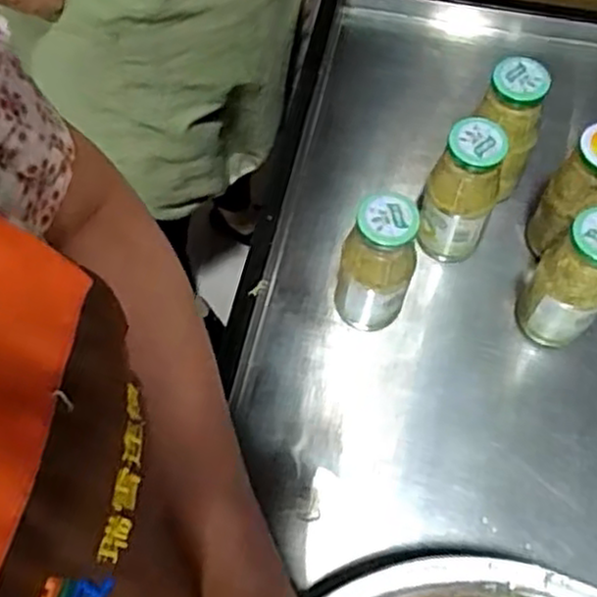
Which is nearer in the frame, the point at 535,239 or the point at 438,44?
the point at 535,239

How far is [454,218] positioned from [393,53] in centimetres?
31.9

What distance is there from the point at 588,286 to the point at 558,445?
0.165 meters

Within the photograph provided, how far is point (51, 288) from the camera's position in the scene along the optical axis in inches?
8.19

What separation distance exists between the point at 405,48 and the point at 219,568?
2.392ft

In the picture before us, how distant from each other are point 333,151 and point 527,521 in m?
0.422

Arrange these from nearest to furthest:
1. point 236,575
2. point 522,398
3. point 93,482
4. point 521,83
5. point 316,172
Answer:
point 93,482
point 236,575
point 521,83
point 522,398
point 316,172

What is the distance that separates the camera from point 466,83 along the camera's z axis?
83.8 cm

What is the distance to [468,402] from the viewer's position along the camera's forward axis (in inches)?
27.68

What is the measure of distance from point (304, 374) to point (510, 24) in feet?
1.593

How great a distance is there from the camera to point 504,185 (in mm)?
730

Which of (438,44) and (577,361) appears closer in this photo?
(577,361)

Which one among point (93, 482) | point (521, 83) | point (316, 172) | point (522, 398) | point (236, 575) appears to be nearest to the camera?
point (93, 482)

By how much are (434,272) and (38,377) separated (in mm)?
588

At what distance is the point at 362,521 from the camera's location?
2.146 ft

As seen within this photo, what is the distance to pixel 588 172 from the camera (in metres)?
0.613

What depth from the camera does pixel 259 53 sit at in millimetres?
812

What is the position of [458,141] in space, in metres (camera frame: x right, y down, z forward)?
(0.134, -0.132, 0.608)

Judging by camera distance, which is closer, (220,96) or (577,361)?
(577,361)

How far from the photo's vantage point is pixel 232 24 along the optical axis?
75.0cm

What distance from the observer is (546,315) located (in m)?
0.669

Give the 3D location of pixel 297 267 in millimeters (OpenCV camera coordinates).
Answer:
(-1, -34, 769)

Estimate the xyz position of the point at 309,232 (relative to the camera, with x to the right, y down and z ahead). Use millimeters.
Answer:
(12, -72, 793)
